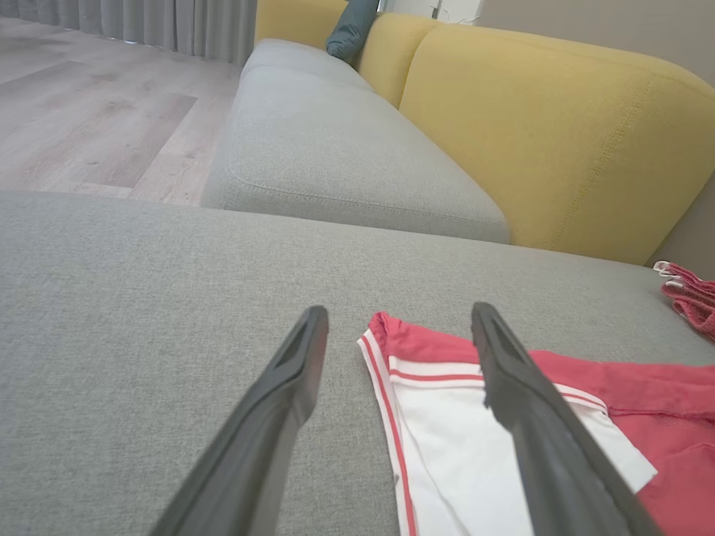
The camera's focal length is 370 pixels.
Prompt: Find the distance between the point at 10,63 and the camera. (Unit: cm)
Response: It's roughly 192.0 cm from the lens.

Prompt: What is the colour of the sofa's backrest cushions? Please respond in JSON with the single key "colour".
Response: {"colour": "yellow"}

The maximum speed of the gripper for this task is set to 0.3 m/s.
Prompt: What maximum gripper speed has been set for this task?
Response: The maximum gripper speed has been set to 0.3 m/s.

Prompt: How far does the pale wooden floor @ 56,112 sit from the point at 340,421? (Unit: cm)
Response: Straight line: 189.6 cm.

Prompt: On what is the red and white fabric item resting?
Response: The red and white fabric item is resting on the grey seat of the sofa.

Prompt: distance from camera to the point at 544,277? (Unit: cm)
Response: I'd say 41.9 cm.

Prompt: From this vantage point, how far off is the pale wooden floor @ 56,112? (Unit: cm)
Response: Close to 152.7 cm.

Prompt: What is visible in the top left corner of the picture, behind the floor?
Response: A grey curtain with vertical folds is visible there.

